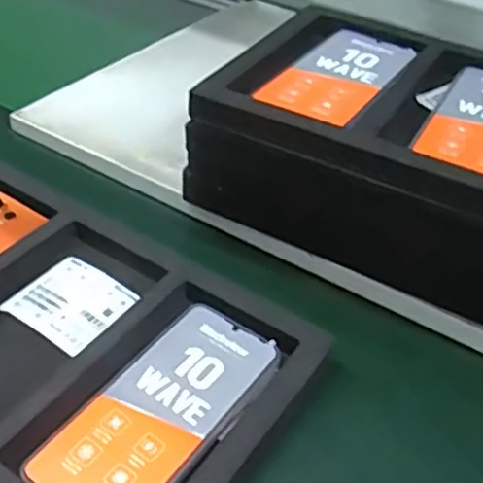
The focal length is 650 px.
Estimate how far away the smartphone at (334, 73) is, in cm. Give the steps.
Edge pixels: (252, 97), (416, 53)
Real span across the line of sight ≈ 13.7 cm
Apparent span = √((416 − 252)² + (97 − 53)²) = 170 px
Depth = focal length × real span ÷ apparent span = 650 × 13.7 ÷ 170 = 52.4 cm
